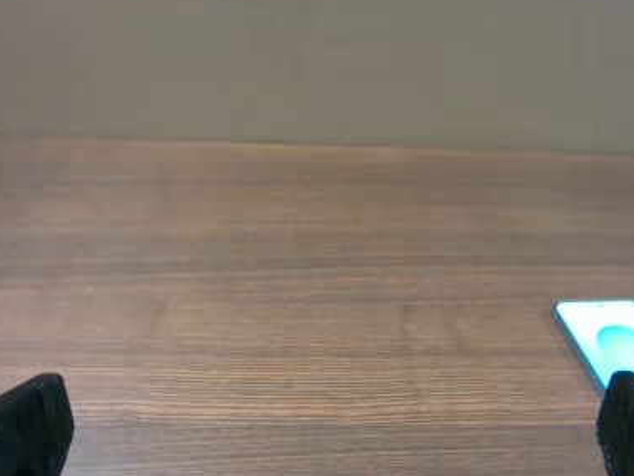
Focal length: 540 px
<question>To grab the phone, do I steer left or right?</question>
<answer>From what I can see, right.</answer>
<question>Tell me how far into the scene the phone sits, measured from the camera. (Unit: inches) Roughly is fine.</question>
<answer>Around 14 inches.</answer>
